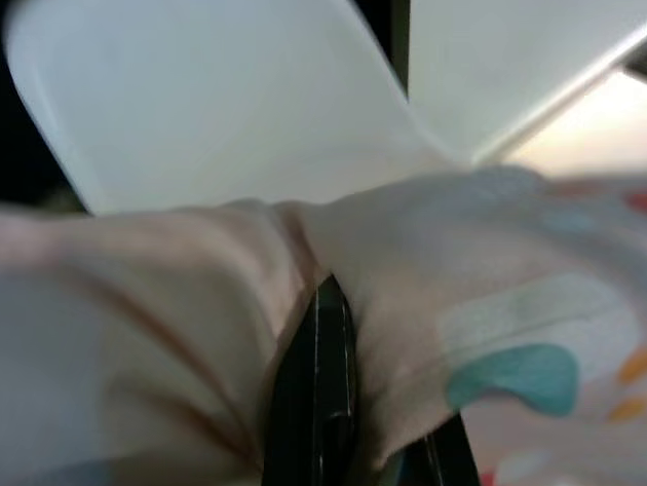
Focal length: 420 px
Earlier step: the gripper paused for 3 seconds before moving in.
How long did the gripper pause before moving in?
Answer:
The gripper paused for 3 seconds.
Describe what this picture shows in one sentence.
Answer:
A blurry close-up shows dark gripper jaws pressed against pale, creased fabric with a colorful pattern on its right side, with smooth white surfaces behind it.
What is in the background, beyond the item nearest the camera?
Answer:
Smooth white surfaces with dark areas around them are in the background.
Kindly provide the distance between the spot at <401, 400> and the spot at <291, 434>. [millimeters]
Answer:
Roughly 18 mm.
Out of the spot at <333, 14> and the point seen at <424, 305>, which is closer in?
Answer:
The point seen at <424, 305> is closer to the camera.
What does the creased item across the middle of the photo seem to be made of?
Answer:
Soft fabric
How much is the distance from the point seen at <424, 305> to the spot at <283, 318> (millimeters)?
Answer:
Looks like 33 mm.
